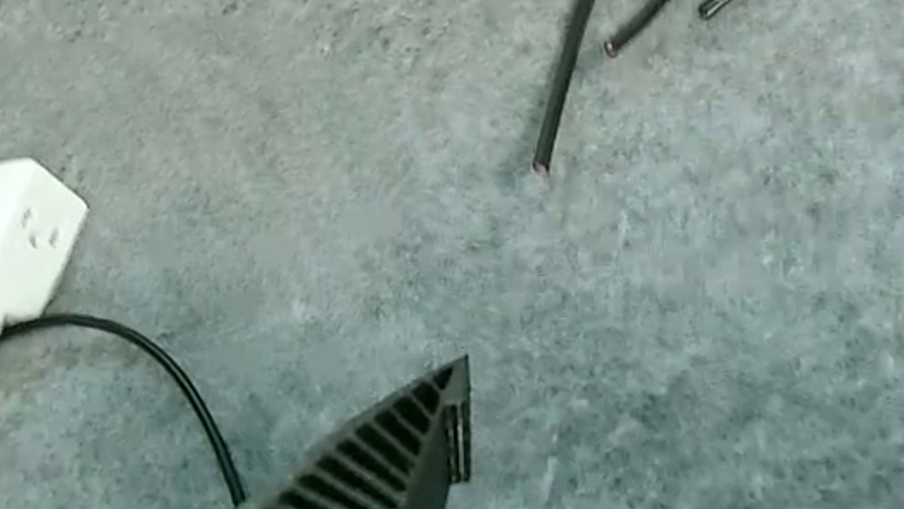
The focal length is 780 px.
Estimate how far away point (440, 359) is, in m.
0.216
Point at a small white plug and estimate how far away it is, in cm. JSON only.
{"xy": [18, 216], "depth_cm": 24.5}
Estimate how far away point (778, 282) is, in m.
0.202
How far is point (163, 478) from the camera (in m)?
0.222
